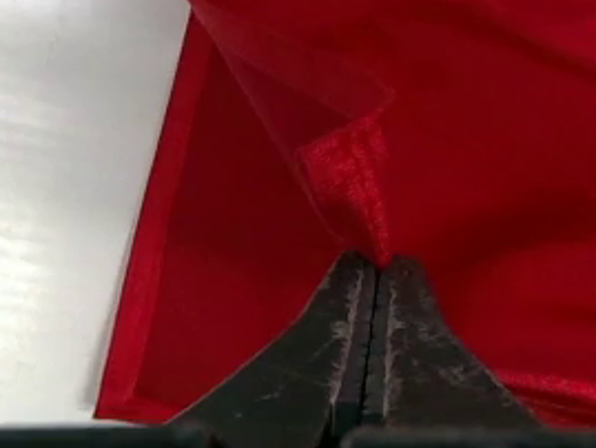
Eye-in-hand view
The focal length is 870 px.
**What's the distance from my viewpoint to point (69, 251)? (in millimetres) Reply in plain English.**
264 mm.

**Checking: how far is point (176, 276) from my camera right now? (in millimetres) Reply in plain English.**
Somewhere near 268 mm.

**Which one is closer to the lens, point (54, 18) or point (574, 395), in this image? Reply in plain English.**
Going with point (54, 18).

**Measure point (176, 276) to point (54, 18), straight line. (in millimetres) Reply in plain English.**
approx 81 mm

